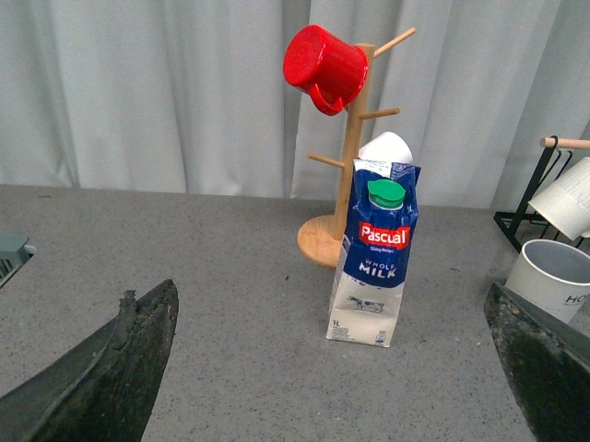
Hey, is the cup at x=562, y=284 within 200 mm of your fingertips right now?
Nope.
How much reach is still needed along the approach axis to get level with the red mug at x=324, y=66? Measure in mm. Answer in a sentence.
Moving straight along its axis, the tool tip reaches the level of the red mug at x=324, y=66 after 328 mm.
